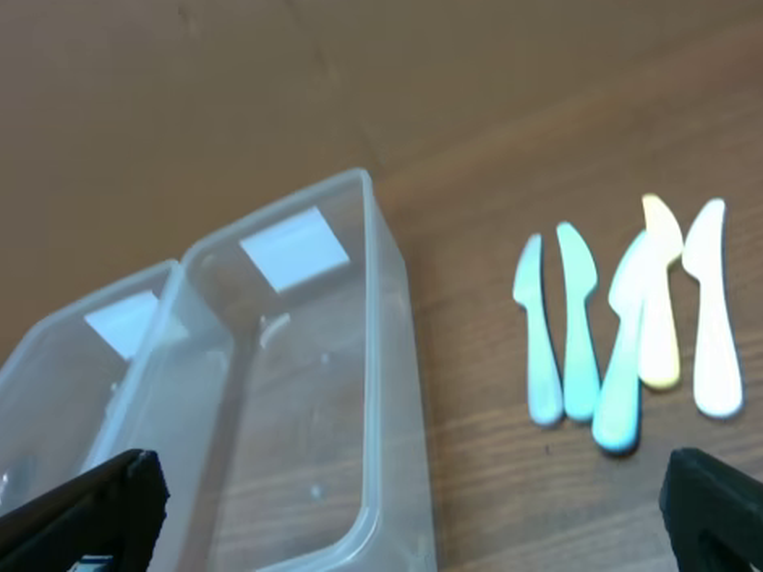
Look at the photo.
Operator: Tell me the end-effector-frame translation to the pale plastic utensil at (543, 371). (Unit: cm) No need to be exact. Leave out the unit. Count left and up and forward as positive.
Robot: (-9, -12, 21)
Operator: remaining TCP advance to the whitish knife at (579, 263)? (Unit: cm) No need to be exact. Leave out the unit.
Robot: 29
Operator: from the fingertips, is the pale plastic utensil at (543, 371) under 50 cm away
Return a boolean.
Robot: True
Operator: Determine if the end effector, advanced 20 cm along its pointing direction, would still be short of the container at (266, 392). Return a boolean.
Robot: True
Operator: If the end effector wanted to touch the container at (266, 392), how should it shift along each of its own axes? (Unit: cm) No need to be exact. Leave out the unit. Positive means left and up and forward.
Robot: (12, -20, 29)
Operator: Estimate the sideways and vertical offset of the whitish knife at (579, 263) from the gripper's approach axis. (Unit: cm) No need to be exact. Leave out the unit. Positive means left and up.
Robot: (-13, -8)
